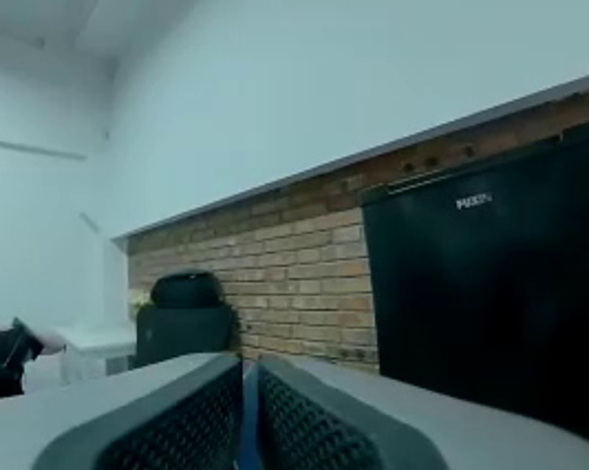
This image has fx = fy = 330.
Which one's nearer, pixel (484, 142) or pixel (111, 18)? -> pixel (484, 142)
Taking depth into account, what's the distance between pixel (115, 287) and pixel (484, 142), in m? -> 2.68
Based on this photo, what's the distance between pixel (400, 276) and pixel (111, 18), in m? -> 2.94
